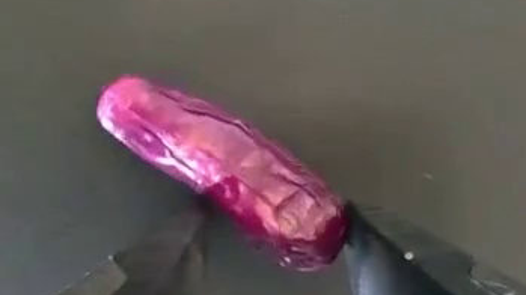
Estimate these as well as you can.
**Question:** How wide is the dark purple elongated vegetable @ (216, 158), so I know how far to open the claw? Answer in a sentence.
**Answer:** I'd estimate 1.6 centimeters.

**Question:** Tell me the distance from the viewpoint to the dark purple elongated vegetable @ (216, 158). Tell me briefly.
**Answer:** Depth: 9.5 centimeters.

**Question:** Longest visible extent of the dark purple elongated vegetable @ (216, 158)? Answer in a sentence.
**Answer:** It comes to about 5.7 centimeters.

